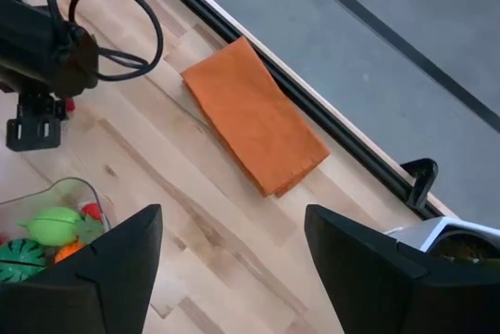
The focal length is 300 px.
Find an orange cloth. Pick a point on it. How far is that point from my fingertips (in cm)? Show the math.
Where the fingertips would meet: at (244, 218), depth: about 10.9 cm
Orange cloth: at (271, 142), depth: about 45.2 cm
Ahead = object depth - fingertip depth = 45.2 - 10.9 = 34.3 cm
Right of the fingertips: about 7.4 cm
Down from the fingertips: about -5.5 cm
Total distance = sqrt(ahead^2 + right^2 + down^2) = sqrt(34.3^2 + 7.4^2 + (-5.5)^2) = 35.5 cm
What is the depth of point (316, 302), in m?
0.418
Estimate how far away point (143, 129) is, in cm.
45.5
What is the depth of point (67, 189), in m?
0.426
